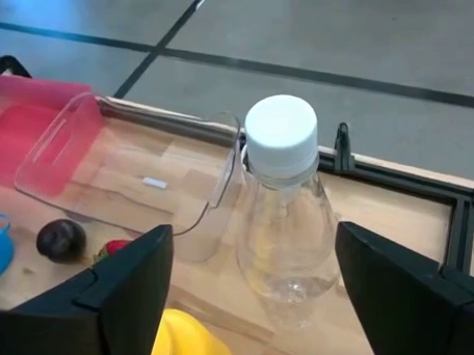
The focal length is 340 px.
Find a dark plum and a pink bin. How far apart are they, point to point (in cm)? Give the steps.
Dark plum: at (60, 239), depth: about 41.7 cm
Pink bin: at (15, 129), depth: about 62.0 cm
Gap across the image: about 25.3 cm
Depth gap = 62.0 - 41.7 = 20.3 cm
Straight-line distance = sqrt(gap across the image^2 + depth gap^2) = sqrt(25.3^2 + 20.3^2) = 32.4 cm
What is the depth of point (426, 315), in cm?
6.6
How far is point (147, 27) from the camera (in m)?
2.355
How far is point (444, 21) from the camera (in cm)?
186.5
